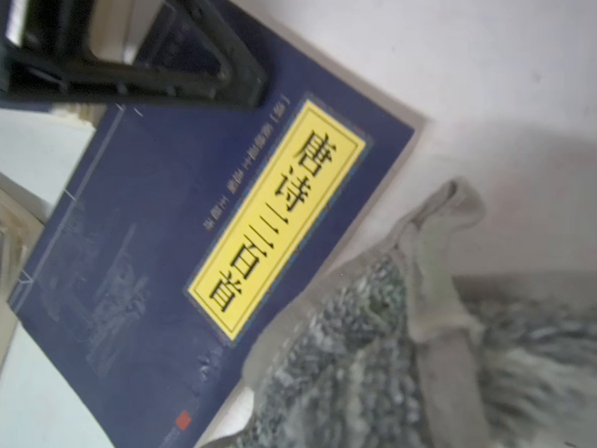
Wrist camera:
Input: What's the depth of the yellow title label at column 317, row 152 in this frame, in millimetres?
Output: Around 136 mm.
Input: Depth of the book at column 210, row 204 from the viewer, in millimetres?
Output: Roughly 152 mm.
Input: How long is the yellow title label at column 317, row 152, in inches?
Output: I'd guess 3.8 in.
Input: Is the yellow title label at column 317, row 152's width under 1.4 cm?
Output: No
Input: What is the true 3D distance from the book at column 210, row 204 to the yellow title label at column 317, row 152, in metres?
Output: Around 0.054 m, point to point.
